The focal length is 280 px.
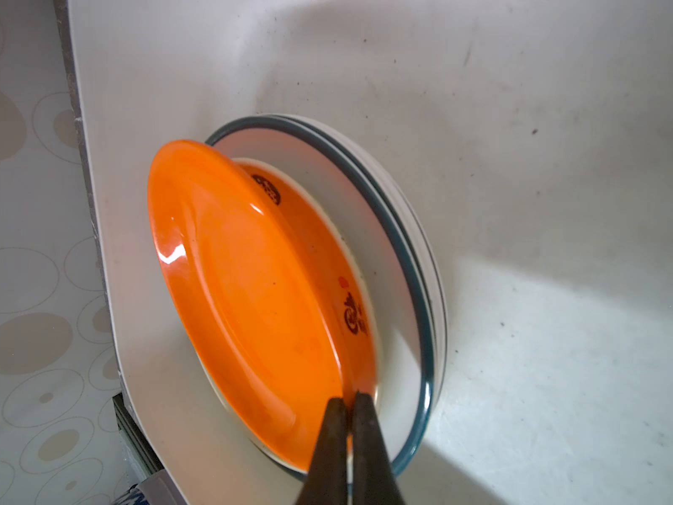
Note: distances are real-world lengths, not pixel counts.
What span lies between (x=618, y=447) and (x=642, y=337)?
1.56 inches

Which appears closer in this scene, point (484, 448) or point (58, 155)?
point (484, 448)

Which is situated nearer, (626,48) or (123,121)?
(626,48)

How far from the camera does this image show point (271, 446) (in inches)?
6.26

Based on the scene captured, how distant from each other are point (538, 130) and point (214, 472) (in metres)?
0.224

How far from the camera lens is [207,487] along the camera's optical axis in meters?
0.163

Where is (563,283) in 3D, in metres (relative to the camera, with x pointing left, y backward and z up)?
(-0.079, -0.094, -0.010)

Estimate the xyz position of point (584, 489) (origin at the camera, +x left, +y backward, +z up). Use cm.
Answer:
(-9.4, -10.2, -8.4)

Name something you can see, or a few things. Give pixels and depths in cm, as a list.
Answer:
- plastic bin (558, 218): 9.1 cm
- orange plate (244, 297): 15.6 cm

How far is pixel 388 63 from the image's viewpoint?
0.386 feet

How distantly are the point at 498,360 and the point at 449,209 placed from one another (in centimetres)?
6.2

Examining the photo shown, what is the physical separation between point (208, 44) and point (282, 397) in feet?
0.632

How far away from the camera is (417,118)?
0.115m

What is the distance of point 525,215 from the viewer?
97 mm

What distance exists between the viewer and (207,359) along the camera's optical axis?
0.185 meters

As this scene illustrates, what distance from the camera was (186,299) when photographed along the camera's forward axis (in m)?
0.181

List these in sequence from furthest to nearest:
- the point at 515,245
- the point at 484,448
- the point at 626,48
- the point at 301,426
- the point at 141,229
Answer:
the point at 141,229 > the point at 301,426 > the point at 484,448 > the point at 515,245 > the point at 626,48

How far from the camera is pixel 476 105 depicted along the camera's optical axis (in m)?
0.100
